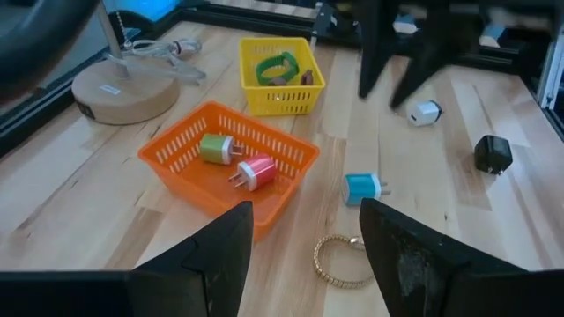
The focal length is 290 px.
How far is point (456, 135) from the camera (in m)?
0.422
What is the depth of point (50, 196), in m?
0.306
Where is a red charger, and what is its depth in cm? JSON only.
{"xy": [254, 172], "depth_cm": 30.9}
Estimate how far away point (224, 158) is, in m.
0.337
